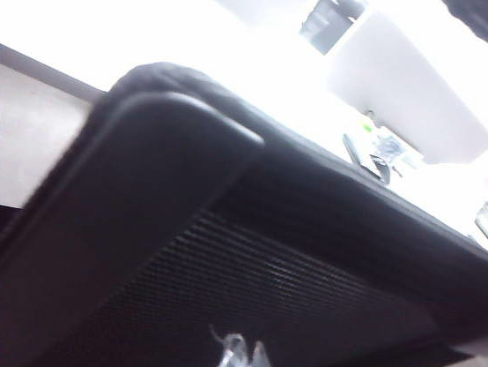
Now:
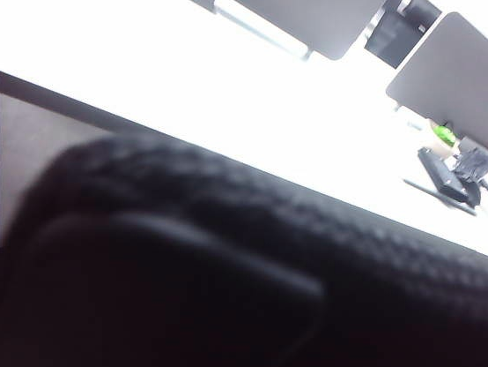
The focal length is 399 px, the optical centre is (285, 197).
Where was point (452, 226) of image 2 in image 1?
hidden
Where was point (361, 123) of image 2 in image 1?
[293, 103]
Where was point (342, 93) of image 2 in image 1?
[276, 72]
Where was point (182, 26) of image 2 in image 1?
out of view
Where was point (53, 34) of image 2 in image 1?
out of view
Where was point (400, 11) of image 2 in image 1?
out of view
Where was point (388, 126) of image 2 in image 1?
[317, 108]
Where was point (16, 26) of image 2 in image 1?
out of view
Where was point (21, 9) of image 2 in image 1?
out of view
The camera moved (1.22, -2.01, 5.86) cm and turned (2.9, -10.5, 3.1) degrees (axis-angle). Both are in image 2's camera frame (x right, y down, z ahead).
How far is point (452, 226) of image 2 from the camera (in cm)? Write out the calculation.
Match in image 1: hidden, so can't triangulate
Depth by eye ≈ 86.0 cm
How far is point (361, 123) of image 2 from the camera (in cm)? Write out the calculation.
Match in image 1: (293, 103)
Lens distortion: small
Without the rotation = (293, 103) rotated by (-2.9, 10.5, -3.1) degrees = (362, 120)
Parallax in y = 120 - 123 = -3 px, too small to triangulate
Depth by eye ≈ 103.9 cm
